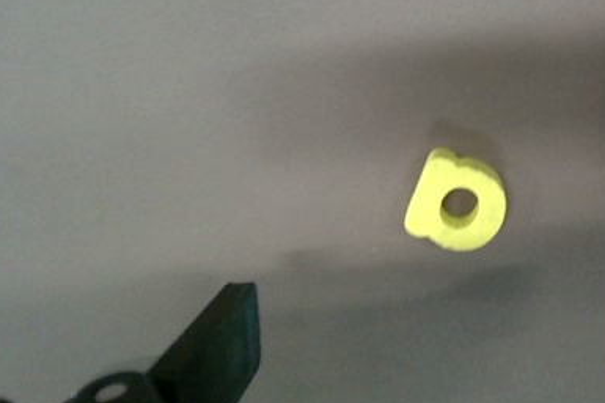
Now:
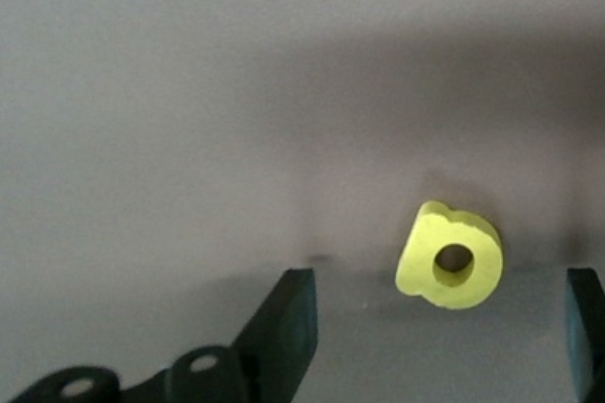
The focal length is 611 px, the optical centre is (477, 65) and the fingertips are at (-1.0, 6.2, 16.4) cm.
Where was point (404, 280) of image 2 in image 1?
[413, 223]
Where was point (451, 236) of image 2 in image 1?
[458, 180]
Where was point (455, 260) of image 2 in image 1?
[461, 205]
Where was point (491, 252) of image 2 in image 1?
[495, 196]
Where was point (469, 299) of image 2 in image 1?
[473, 241]
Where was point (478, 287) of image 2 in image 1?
[482, 229]
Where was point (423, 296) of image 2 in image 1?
[430, 238]
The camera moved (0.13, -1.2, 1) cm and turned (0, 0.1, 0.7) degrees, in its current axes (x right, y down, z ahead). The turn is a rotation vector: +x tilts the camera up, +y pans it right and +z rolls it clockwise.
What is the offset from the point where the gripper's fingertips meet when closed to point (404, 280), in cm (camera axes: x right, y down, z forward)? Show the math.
In image 1: (413, 223)
Lens distortion: small
With the camera's turn undone = (413, 223) rotated by (0, -0.1, -0.7) degrees = (414, 224)
Parallax in y = 224 − 280 = -56 px
Pixels from centre = 224 − 65 = 159 px
Depth = (focal length × move down − pixels from centre × move ahead) / parallax = (611 × (-1.2) − 159 × 1) / (-56) = (-733.2 − 159) / (-56) = -892.2 / (-56) = 15.9 cm
Right of the camera = (x − centre x) × depth / focal length = (404 − 477) × 15.9 / 611 = -1.9 cm
Down from the camera = (y − centre y) × depth / focal length = (280 − 65) × 15.9 / 611 = 5.6 cm
Offset = (right, down, depth) − fingertips = (-1.9, 5.6, 15.9) − (-1.0, 6.2, 16.4) = (-0.9, -0.6, -0.5) cm
Between the fingers? yes
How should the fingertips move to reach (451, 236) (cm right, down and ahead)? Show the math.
In image 1: (458, 180)
Lens distortion: small
With the camera's turn undone = (458, 180) rotated by (0, -0.1, -0.7) degrees = (458, 180)
Parallax in y = 180 − 236 = -56 px
Pixels from centre = 180 − 65 = 115 px
Depth = (focal length × move down − pixels from centre × move ahead) / parallax = (611 × (-1.2) − 115 × 1) / (-56) = (-733.2 − 115) / (-56) = -848.2 / (-56) = 15.1 cm
Right of the camera = (x − centre x) × depth / focal length = (451 − 477) × 15.1 / 611 = -0.6 cm
Down from the camera = (y − centre y) × depth / focal length = (236 − 65) × 15.1 / 611 = 4.2 cm
Offset = (right, down, depth) − fingertips = (-0.6, 4.2, 15.1) − (-1.0, 6.2, 16.4) = (0.4, -2.0, -1.3) cm
Between the fingers? no
